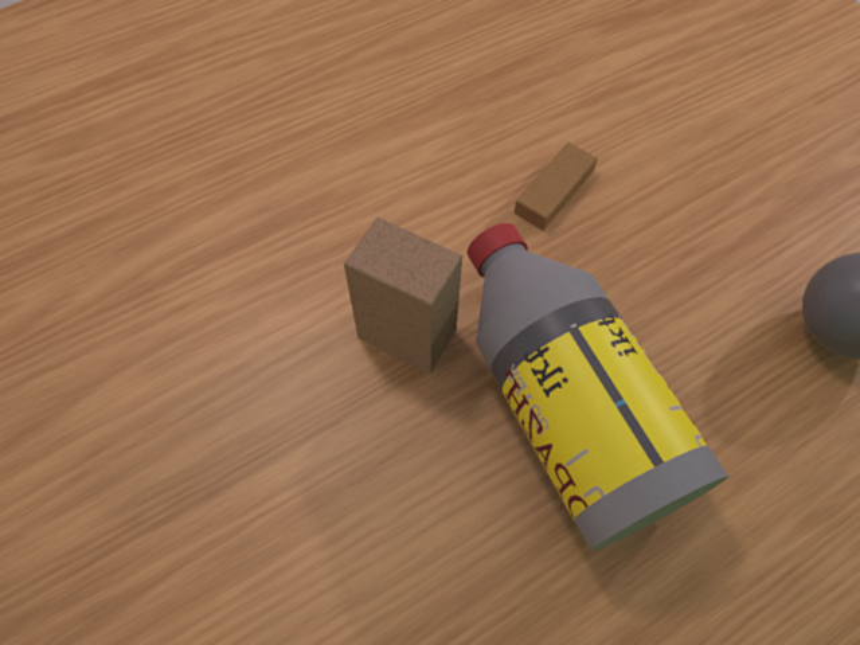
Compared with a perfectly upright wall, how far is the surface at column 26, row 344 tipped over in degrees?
90

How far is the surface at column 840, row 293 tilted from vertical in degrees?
39

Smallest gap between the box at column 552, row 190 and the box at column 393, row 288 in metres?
0.09

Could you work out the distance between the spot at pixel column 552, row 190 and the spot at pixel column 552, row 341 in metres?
0.14

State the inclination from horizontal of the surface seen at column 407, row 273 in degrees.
0

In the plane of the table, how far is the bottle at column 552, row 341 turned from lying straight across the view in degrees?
65

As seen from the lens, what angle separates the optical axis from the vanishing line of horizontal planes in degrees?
62

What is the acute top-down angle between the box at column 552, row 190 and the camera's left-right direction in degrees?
53

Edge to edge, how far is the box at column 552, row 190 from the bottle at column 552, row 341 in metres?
0.04

